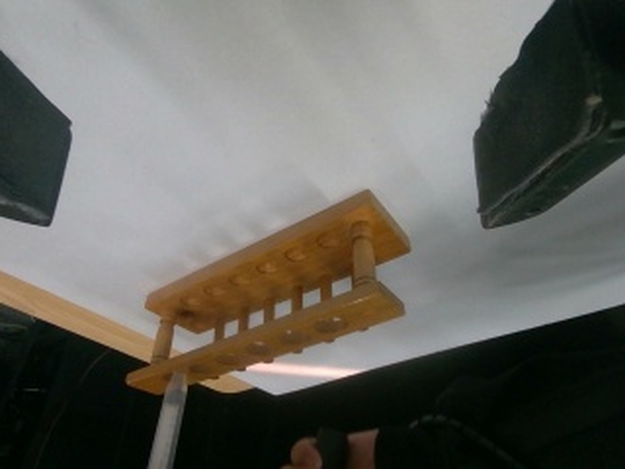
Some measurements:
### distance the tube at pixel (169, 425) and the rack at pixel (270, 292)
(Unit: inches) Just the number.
5.1

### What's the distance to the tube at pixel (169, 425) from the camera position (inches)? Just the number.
12.5

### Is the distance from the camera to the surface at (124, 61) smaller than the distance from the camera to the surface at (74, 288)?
Yep.

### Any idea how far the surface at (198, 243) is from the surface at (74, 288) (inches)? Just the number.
5.6

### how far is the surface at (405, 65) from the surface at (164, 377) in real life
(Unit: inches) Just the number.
11.6

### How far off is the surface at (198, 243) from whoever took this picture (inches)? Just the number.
13.7

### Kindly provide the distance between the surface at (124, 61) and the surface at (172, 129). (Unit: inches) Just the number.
1.9

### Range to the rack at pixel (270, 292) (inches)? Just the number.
14.8

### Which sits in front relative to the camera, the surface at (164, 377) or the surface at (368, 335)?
surface at (164, 377)

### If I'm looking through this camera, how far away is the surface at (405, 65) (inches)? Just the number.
9.1

